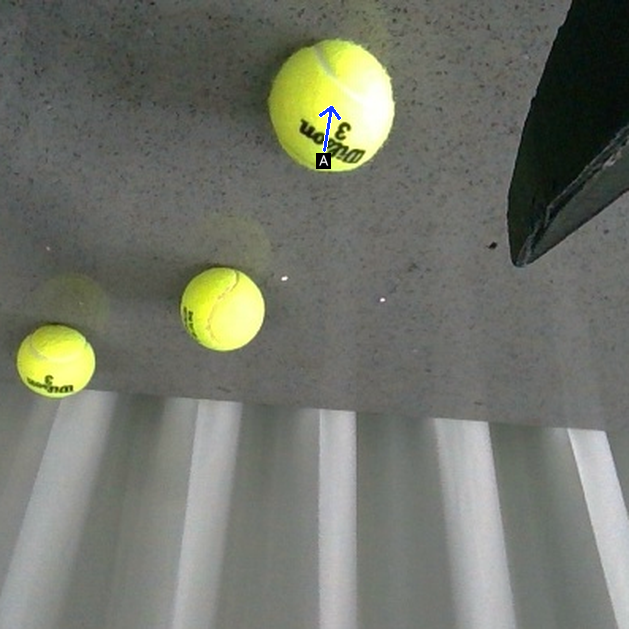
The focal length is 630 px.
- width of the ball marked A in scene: 6.9 cm.
